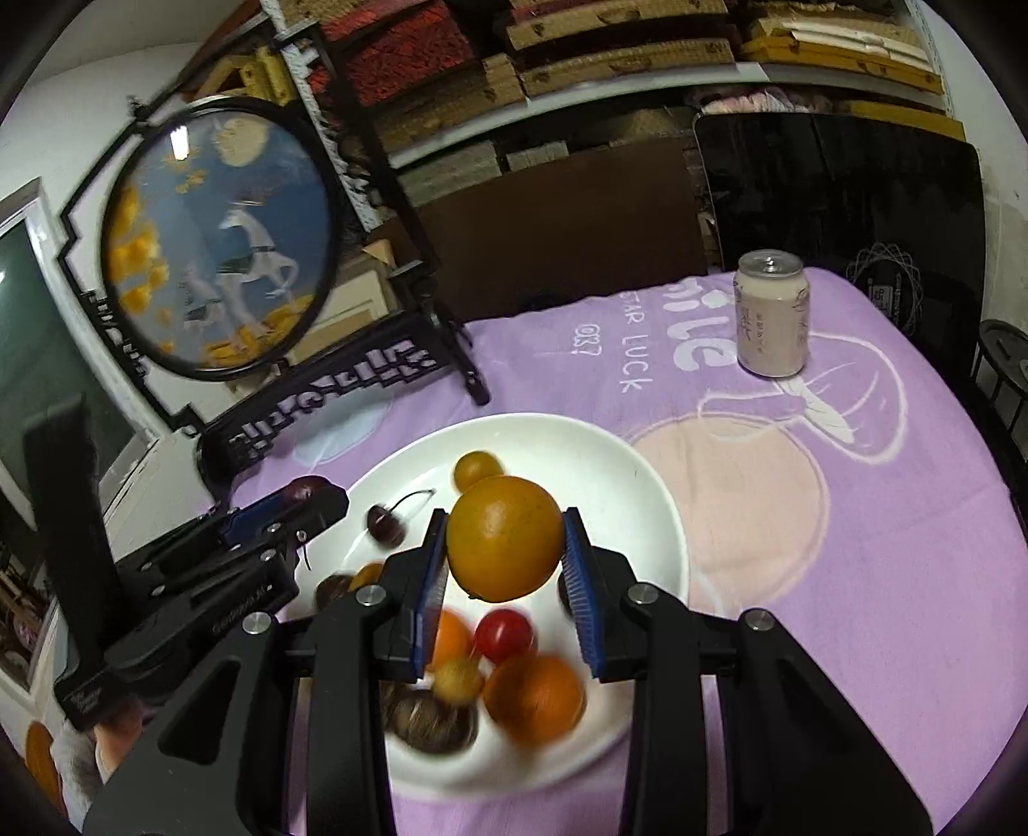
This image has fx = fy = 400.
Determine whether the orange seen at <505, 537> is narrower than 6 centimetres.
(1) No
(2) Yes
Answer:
2
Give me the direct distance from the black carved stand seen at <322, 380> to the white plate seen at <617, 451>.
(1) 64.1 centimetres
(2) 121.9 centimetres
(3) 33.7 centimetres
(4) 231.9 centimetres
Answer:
3
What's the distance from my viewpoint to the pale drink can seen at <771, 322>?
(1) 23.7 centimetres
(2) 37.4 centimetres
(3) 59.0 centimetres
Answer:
1
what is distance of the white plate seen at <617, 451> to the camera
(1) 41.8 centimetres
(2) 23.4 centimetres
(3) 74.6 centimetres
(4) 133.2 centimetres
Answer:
2
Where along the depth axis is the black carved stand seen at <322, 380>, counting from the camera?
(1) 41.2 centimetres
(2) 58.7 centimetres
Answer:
1
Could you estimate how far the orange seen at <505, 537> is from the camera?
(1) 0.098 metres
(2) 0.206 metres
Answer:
1
